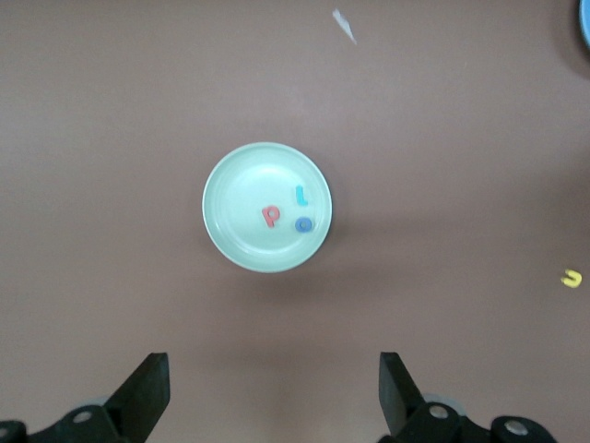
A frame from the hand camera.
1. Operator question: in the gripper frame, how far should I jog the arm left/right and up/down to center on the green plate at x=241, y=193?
left: 7.8 cm and up: 7.7 cm
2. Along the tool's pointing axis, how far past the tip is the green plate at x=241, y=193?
40.3 cm
